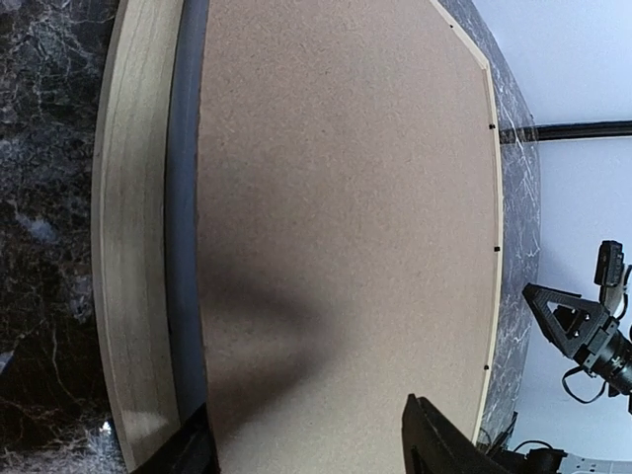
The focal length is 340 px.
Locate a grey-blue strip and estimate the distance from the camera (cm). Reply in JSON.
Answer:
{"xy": [185, 197], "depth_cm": 10.0}

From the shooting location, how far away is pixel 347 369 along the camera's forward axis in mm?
146

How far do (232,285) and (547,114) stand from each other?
880 mm

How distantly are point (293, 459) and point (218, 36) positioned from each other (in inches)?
6.51

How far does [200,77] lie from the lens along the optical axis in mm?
95

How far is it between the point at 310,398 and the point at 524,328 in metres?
0.62

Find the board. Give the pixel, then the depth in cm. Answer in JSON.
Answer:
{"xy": [346, 197], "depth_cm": 14.4}

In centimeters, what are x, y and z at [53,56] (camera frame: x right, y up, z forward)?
(-8.3, 5.9, 7.8)

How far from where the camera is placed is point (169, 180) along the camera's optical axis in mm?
99

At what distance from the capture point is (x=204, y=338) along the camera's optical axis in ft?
0.31

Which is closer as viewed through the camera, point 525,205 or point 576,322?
point 576,322

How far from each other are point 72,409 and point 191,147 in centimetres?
9.7

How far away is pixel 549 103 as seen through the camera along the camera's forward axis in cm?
60.0

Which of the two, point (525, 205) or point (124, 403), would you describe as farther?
point (525, 205)

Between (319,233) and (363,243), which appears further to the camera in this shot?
(363,243)

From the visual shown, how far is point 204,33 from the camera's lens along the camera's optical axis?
0.10m

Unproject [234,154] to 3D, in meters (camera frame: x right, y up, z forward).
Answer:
(-0.023, 0.027, 0.104)

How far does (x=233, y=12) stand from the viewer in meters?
0.10

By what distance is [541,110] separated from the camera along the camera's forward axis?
638mm
